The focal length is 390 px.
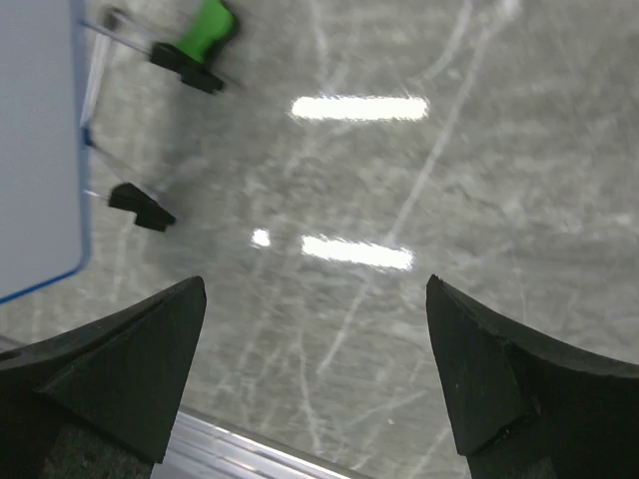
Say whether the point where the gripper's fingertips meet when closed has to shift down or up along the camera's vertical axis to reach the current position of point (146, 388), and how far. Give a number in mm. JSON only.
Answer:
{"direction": "down", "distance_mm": 21}

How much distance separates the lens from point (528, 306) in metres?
0.30

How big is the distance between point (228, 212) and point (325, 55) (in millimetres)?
177

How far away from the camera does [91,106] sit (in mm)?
443

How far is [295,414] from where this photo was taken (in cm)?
42.5

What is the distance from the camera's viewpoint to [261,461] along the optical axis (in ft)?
1.51

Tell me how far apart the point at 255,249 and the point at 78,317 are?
1.081 ft

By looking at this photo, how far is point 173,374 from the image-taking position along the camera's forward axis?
11.9 centimetres

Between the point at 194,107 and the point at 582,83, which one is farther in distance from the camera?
the point at 194,107

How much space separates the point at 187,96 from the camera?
1.273ft

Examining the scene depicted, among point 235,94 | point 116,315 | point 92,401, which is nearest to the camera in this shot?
point 92,401

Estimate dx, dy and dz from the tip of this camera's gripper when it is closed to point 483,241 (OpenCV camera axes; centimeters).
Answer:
(12.8, -1.5, 15.8)

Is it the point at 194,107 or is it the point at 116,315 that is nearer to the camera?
the point at 116,315

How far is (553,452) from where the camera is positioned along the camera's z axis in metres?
0.07

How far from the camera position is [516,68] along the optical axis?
27.3 cm

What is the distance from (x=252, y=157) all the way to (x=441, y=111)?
0.18 metres

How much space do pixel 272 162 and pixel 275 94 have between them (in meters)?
0.06

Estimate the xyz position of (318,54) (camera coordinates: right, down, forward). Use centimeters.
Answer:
(-0.8, -15.3, 32.6)

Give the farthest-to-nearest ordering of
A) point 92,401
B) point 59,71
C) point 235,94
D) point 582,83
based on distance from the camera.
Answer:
point 235,94 > point 59,71 > point 582,83 > point 92,401

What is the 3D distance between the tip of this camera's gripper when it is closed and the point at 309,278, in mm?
231

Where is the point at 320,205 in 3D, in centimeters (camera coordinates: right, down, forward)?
(-0.6, -2.9, 35.6)

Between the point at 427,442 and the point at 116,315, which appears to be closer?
the point at 116,315

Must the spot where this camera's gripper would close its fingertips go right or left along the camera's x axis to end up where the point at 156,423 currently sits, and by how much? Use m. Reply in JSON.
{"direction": "left", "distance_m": 0.042}

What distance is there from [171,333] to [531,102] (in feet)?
0.91

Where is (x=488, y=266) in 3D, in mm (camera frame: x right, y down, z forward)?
(128, 23, 310)

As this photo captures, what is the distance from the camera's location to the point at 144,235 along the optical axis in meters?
0.46

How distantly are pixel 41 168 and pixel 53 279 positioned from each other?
11.0 cm
